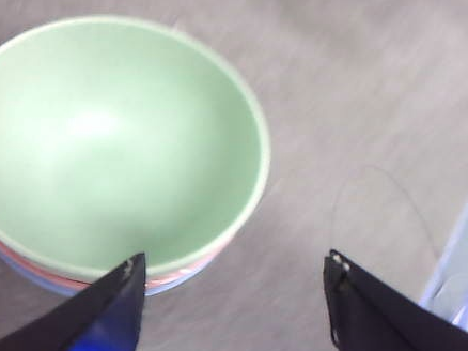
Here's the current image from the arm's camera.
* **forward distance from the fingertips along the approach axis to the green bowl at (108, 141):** 200 millimetres
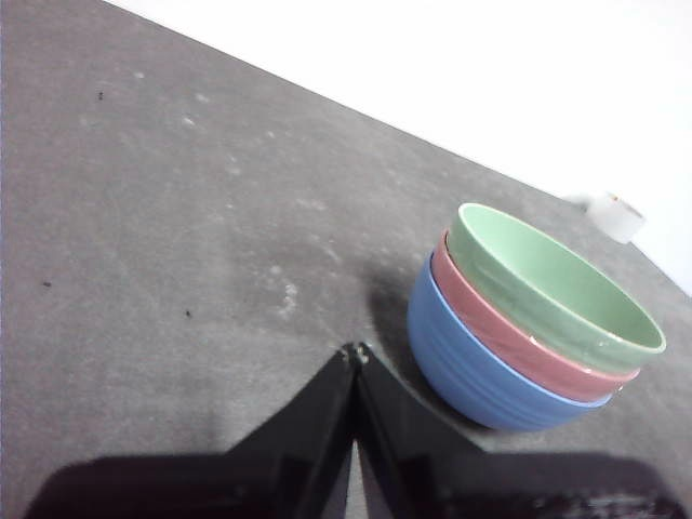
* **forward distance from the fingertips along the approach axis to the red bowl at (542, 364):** 112 millimetres
